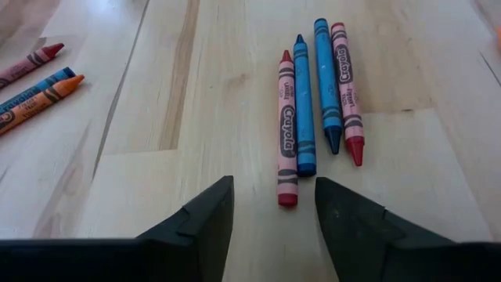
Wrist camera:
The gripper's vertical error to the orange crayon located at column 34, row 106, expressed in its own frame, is 2.4 cm up.
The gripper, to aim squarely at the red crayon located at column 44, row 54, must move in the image up.
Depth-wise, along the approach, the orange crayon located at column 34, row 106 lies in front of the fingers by 5.6 cm.
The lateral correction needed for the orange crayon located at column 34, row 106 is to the left.
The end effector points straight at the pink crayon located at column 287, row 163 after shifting 0.5 cm right and 0.9 cm up.
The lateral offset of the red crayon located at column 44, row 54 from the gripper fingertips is 16.0 cm left.
